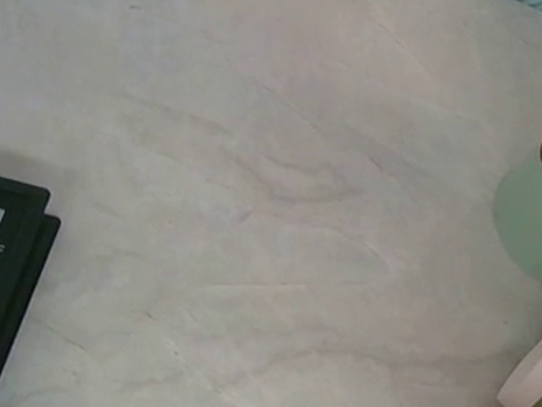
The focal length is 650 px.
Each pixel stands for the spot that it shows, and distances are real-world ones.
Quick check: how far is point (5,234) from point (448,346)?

About 0.271m, straight-line.

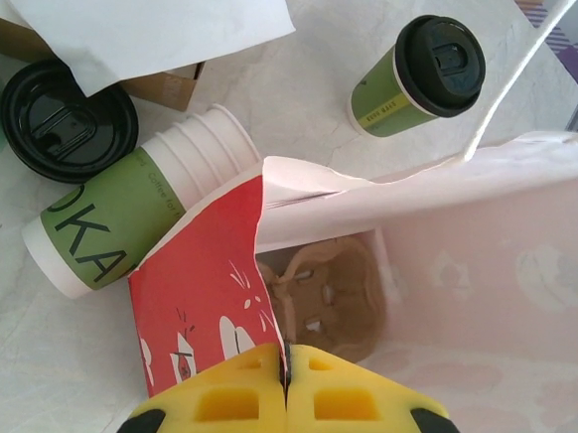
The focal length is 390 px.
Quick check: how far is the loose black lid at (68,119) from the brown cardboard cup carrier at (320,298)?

About 0.251m, straight-line.

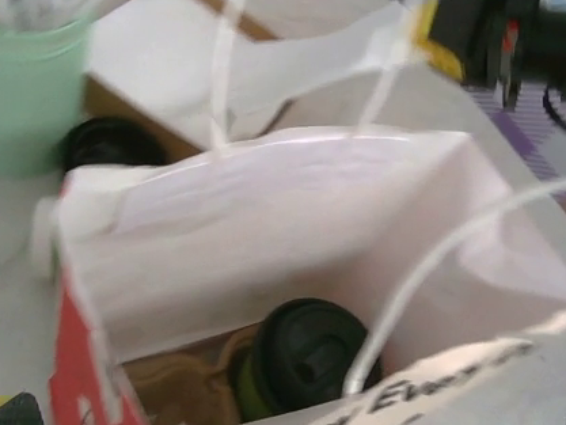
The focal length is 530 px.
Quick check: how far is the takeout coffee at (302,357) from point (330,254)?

About 0.075m, straight-line.

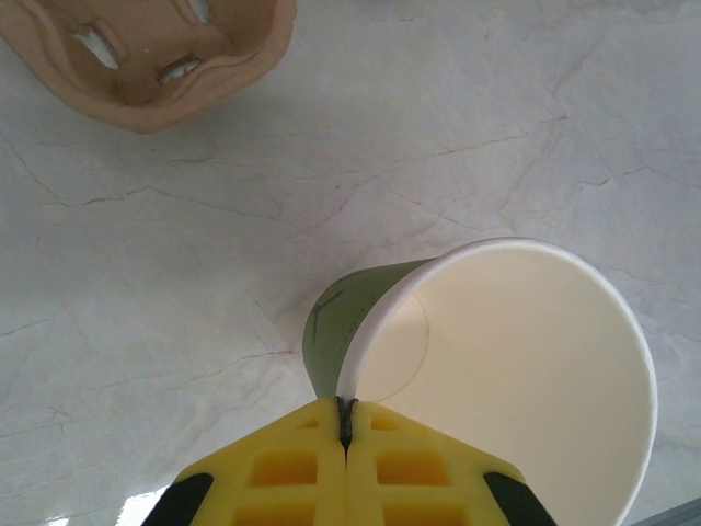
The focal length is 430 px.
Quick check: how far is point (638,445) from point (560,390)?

About 0.026m, straight-line.

